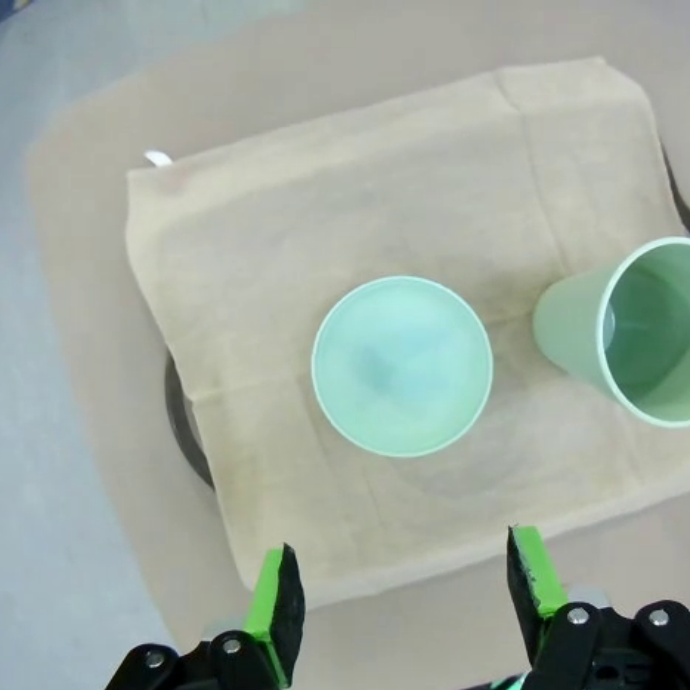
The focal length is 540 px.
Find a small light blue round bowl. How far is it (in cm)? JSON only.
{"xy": [402, 355], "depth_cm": 38.1}
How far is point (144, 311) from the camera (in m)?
0.397
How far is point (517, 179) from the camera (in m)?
0.392
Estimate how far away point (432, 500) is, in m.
0.416
